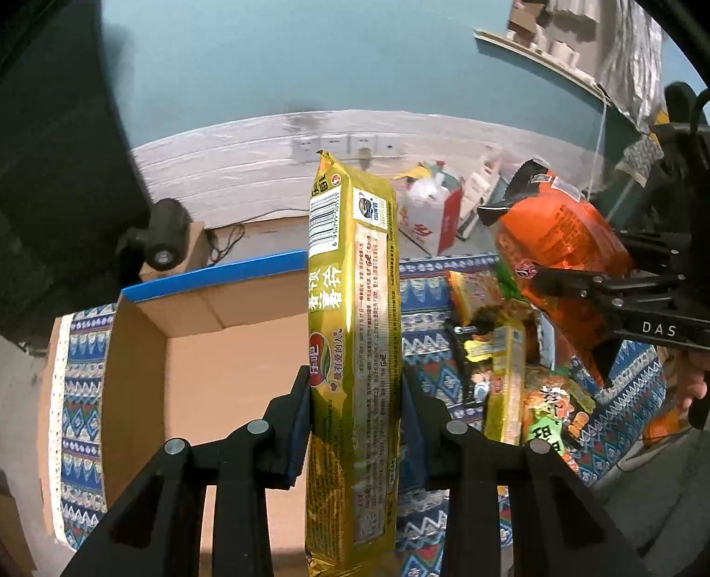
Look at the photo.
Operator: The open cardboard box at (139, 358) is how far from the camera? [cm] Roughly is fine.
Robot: approx. 25 centimeters
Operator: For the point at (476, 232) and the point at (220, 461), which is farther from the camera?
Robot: the point at (476, 232)
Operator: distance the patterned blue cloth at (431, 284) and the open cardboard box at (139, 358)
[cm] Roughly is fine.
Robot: approx. 39 centimeters
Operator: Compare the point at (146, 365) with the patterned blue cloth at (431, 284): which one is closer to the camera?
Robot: the point at (146, 365)
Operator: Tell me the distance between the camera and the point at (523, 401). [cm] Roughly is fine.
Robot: approx. 27 centimeters
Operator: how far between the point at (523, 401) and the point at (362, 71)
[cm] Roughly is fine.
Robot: approx. 80 centimeters
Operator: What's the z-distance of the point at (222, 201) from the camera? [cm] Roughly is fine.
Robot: approx. 83 centimeters
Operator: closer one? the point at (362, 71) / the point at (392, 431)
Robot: the point at (392, 431)
